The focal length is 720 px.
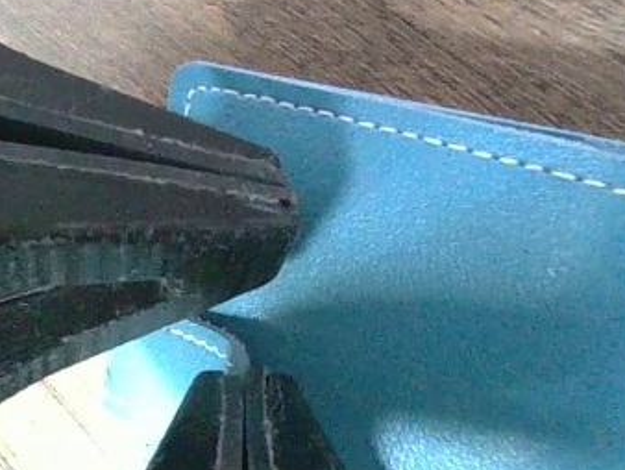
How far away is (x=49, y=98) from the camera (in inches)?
2.73

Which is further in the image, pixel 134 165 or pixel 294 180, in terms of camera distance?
pixel 294 180

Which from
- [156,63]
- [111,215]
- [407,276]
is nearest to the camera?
[111,215]

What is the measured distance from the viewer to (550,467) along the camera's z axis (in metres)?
0.085

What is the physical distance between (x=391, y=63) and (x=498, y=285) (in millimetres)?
37

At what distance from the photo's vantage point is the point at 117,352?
10.7cm

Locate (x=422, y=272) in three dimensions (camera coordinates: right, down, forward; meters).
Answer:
(0.013, 0.004, 0.087)

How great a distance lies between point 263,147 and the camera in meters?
0.088

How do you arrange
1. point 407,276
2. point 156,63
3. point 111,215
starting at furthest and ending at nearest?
point 156,63 → point 407,276 → point 111,215

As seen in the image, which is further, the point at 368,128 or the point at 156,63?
the point at 156,63

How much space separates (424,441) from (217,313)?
31 millimetres

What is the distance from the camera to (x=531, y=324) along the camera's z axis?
0.082 metres

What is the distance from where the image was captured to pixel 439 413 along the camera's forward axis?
8.9cm

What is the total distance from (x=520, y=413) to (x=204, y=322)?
0.134 feet

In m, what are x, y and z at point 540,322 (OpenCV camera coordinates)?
(0.024, 0.009, 0.082)

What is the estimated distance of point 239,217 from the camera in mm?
79

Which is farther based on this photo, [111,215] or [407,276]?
[407,276]

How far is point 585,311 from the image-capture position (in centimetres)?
8.0

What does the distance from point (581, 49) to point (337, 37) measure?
34mm

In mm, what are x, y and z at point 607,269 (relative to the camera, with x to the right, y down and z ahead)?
(30, 3, 78)

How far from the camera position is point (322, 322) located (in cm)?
9.3

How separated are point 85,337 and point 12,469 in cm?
10.4

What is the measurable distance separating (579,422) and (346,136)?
0.040m
